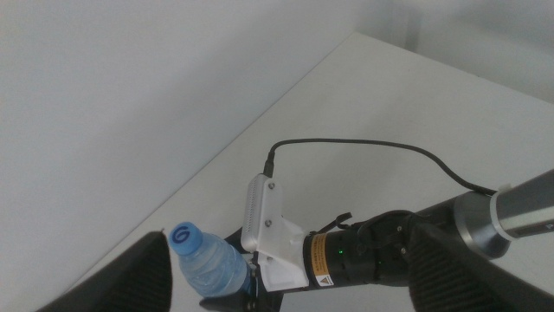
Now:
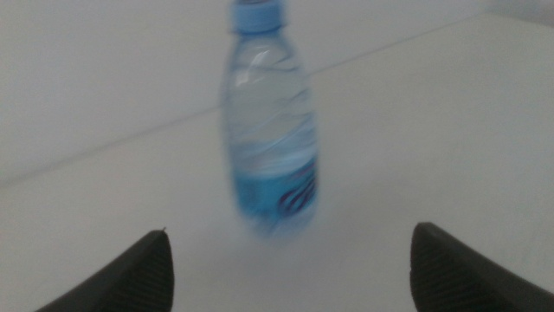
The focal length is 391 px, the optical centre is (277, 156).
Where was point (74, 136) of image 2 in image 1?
[90, 258]
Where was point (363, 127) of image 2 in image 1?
[285, 191]
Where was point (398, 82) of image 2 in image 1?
[300, 135]
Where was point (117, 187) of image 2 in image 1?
hidden
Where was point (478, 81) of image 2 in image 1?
[352, 124]
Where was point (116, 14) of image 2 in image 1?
[95, 182]
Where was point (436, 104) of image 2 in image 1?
[328, 156]
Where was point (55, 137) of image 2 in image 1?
[79, 265]
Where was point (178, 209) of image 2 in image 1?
[189, 297]
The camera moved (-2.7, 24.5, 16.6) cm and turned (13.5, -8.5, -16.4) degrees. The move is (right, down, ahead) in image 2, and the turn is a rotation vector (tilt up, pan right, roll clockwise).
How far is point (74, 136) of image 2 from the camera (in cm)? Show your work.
Match in image 1: (90, 258)
Lens distortion: small
Corrected for the turn = (90, 258) rotated by (-13.5, 8.5, 16.4) degrees = (112, 301)
Disparity in y = 301 − 136 = 165 px
Pixels from centre = 301 − 156 = 145 px
Depth = (focal length × move down − pixels from centre × move ahead) ÷ disparity = (391 × 24.5 − 145 × 16.6) ÷ 165 = (9579.5 − 2407) ÷ 165 = 7172.5 ÷ 165 = 43.5 cm
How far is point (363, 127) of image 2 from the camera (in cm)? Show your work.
Match in image 1: (285, 191)
Lens distortion: small
Corrected for the turn = (285, 191) rotated by (-13.5, 8.5, 16.4) degrees = (320, 297)
Disparity in y = 297 − 127 = 170 px
Pixels from centre = 297 − 156 = 141 px
Depth = (focal length × move down − pixels from centre × move ahead) ÷ disparity = (391 × 24.5 − 141 × 16.6) ÷ 170 = (9579.5 − 2340.6) ÷ 170 = 7238.9 ÷ 170 = 42.6 cm
